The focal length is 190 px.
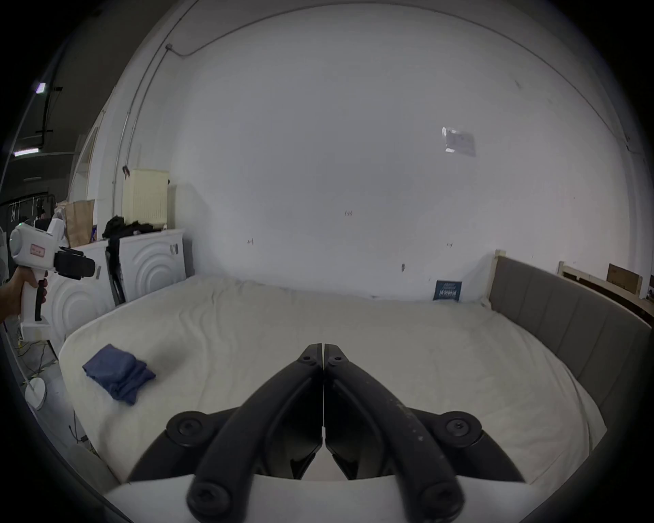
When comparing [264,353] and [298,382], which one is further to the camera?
[264,353]

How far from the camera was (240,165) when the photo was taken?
114.3 cm

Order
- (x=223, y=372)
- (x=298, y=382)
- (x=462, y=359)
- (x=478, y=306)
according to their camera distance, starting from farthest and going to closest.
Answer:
(x=478, y=306)
(x=462, y=359)
(x=223, y=372)
(x=298, y=382)

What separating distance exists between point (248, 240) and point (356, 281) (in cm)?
75.7

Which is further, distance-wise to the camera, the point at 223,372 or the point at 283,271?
the point at 283,271

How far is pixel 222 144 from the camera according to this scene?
1140 mm

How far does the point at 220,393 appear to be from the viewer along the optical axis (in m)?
0.36

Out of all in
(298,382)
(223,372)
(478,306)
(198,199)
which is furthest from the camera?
(198,199)

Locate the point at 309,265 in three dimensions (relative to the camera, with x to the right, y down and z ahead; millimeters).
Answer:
(-105, 17, 1171)

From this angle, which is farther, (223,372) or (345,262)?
(345,262)

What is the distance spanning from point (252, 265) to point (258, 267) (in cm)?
5.1

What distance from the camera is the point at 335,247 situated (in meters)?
1.12

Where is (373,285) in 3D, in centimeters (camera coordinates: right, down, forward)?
(27.3, 13.5, 111.4)

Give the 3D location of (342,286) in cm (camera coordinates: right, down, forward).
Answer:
(9.2, 14.4, 115.3)

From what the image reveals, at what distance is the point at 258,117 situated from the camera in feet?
3.43

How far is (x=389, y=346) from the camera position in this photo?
1.984 ft

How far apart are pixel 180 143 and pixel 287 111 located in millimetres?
1121

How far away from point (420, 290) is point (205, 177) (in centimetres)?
172.9

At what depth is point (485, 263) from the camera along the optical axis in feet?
3.09

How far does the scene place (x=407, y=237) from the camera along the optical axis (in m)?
1.03

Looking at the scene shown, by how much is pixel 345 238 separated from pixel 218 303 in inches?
30.24

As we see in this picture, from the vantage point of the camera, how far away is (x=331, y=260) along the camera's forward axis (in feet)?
3.74

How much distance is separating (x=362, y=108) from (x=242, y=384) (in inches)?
55.63
